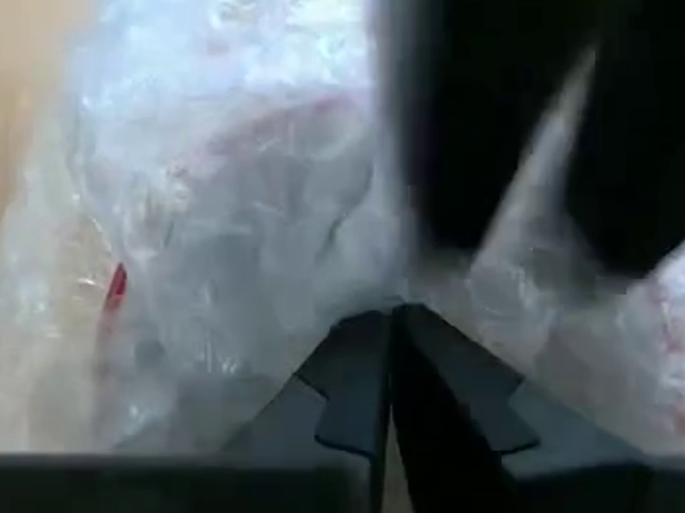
Let me know the depth of the spot at (43,490). Answer in cm.

About 3.4 cm

The spot at (6,502) — depth? Answer in cm.

About 3.4 cm

Estimate the camera's range to the spot at (4,153). Answer in cm.

About 17.3 cm

Estimate the camera's range to the spot at (518,398). Answer in cm.

About 7.0 cm

For this image, determine the depth of the spot at (375,439). Answer in cm.

About 6.4 cm

what is distance of the spot at (116,484) to the camera
Answer in cm.

About 3.4 cm

